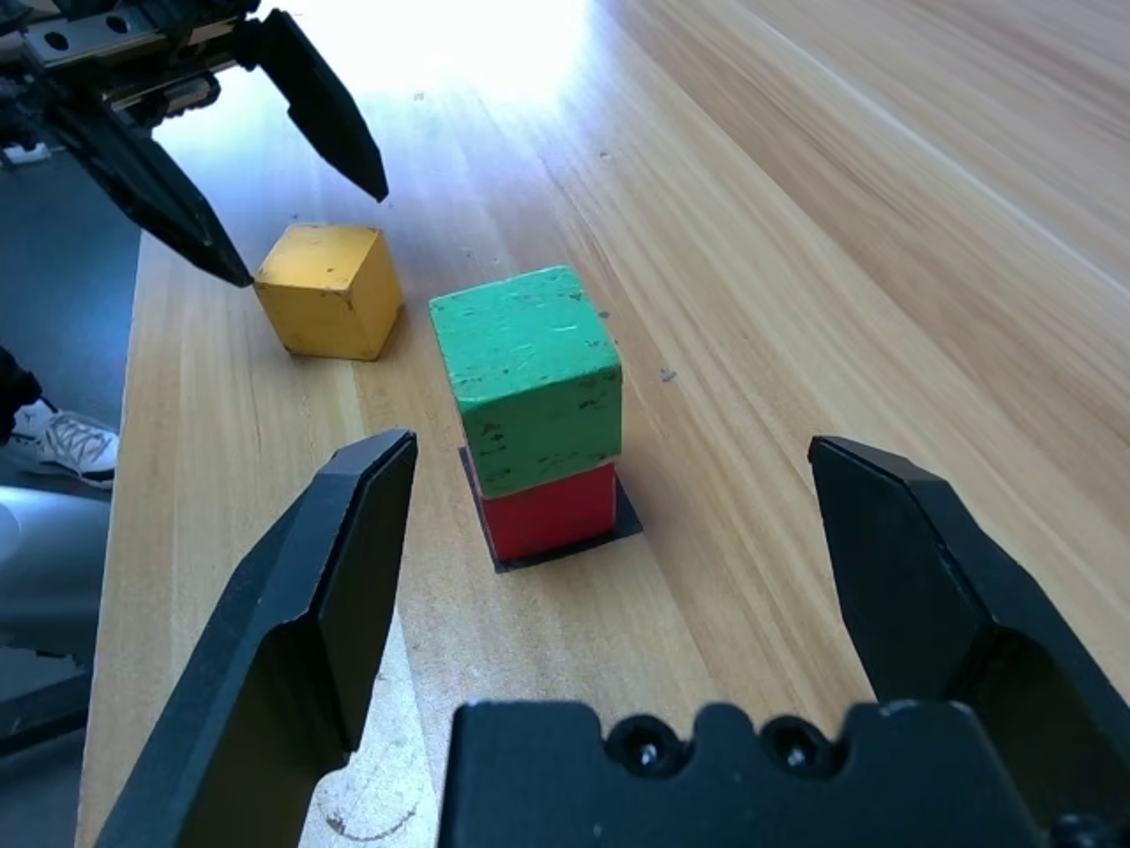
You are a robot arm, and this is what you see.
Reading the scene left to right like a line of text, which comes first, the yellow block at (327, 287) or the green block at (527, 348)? the yellow block
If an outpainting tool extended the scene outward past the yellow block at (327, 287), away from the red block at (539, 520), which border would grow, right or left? left
